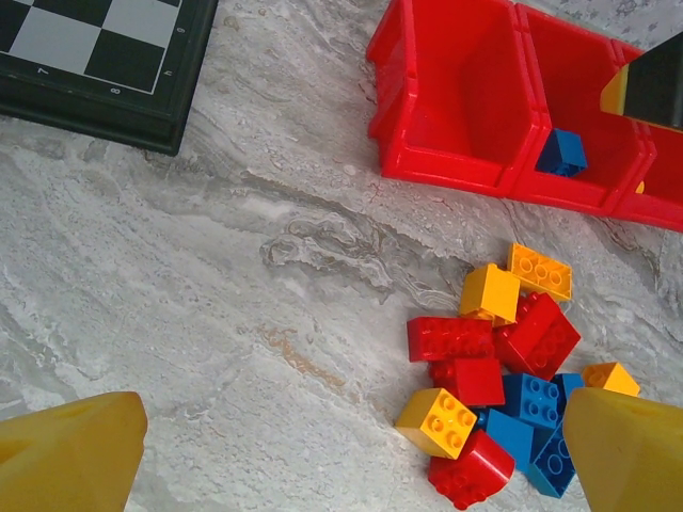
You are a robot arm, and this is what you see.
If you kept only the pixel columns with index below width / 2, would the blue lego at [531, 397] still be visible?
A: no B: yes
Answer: A
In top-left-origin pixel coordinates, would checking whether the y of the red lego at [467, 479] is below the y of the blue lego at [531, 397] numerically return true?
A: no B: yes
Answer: A
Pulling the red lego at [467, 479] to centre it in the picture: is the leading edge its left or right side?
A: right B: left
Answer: B
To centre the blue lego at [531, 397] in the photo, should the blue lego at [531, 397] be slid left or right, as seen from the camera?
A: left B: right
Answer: A
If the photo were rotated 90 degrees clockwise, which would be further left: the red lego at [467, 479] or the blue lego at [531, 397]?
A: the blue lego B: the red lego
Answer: B
